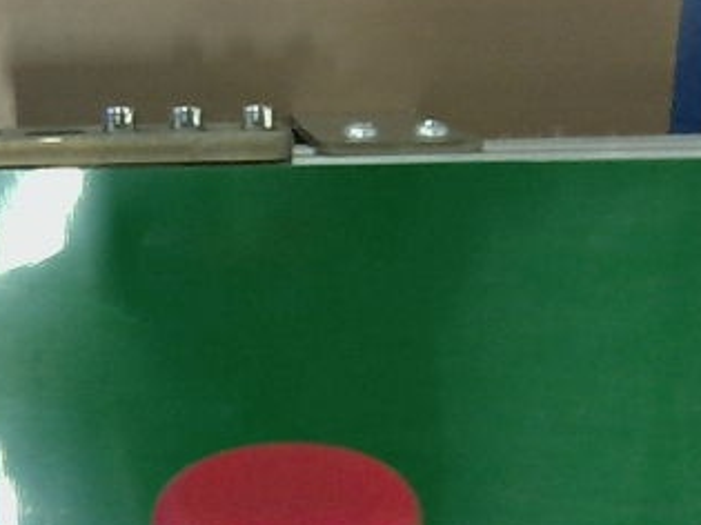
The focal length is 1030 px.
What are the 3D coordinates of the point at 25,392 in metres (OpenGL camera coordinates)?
(-0.069, -0.028, -0.213)

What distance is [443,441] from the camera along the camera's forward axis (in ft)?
0.749

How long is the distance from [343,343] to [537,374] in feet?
0.139

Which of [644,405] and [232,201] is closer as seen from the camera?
[232,201]

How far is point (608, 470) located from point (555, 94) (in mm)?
102

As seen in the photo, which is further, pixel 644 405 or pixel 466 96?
pixel 466 96

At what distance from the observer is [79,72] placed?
0.265m

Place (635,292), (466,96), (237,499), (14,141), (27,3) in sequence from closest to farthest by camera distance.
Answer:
(237,499)
(14,141)
(635,292)
(27,3)
(466,96)

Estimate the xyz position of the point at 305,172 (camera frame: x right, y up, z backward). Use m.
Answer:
(-0.009, 0.018, -0.209)

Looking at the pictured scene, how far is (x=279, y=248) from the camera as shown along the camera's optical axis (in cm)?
21.3

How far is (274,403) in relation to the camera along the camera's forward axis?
22.1cm

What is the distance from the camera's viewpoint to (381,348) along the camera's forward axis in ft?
0.726

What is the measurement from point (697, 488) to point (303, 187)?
0.110m

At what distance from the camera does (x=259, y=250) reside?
21.3cm

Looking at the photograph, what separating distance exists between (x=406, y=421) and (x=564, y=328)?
0.127 feet

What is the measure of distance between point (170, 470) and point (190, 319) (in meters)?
0.035

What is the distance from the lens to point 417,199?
215 mm

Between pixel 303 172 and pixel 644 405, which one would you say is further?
pixel 644 405

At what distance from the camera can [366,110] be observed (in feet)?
0.911

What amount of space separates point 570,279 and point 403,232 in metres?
0.037

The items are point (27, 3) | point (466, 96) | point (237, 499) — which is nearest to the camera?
point (237, 499)

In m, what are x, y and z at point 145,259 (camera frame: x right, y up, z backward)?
(-0.042, 0.001, -0.210)

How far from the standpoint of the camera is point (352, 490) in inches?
5.71
